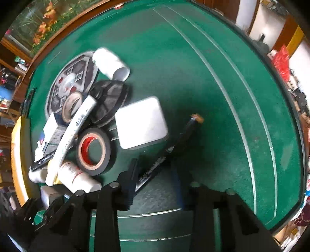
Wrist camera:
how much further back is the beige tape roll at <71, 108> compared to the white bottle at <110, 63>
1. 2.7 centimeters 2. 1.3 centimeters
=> 1. 2.7 centimeters
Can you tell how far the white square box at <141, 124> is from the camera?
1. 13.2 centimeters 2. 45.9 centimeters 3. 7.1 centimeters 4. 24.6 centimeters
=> 1. 13.2 centimeters
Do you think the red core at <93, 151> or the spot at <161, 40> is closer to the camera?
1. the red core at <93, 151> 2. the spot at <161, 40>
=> 1. the red core at <93, 151>
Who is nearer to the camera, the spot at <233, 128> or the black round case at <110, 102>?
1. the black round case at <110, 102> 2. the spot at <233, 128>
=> 2. the spot at <233, 128>
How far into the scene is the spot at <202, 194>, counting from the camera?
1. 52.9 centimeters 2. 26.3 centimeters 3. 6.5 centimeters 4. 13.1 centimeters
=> 3. 6.5 centimeters
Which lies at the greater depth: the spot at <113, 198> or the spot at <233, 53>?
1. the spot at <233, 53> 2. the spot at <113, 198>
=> 1. the spot at <233, 53>
